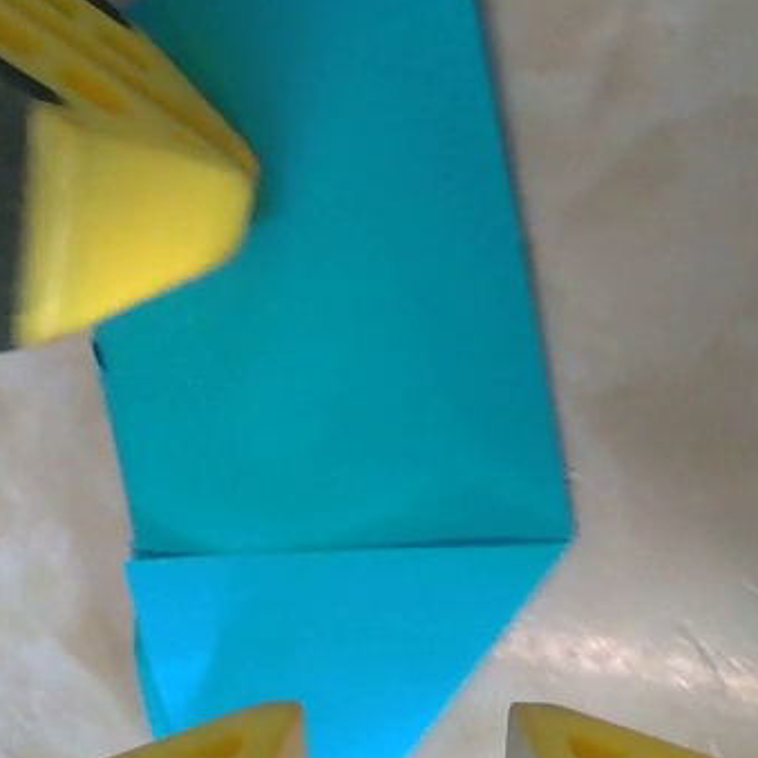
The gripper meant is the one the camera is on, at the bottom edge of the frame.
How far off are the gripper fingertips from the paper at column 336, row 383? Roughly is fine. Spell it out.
seven centimetres
